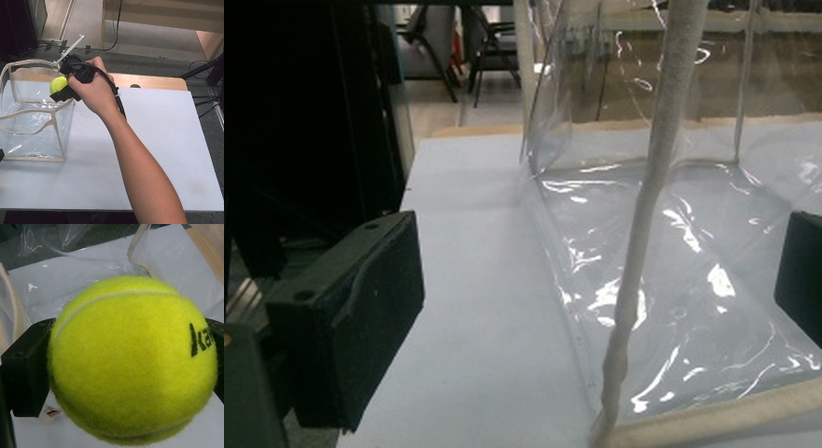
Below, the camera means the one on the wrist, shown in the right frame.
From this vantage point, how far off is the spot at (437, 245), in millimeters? 277mm
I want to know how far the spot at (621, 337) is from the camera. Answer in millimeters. 126mm
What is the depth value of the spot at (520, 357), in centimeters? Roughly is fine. 19cm
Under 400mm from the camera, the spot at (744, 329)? Yes
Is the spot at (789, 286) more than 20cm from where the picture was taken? No
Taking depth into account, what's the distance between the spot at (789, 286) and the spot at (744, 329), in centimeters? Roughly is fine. 13cm
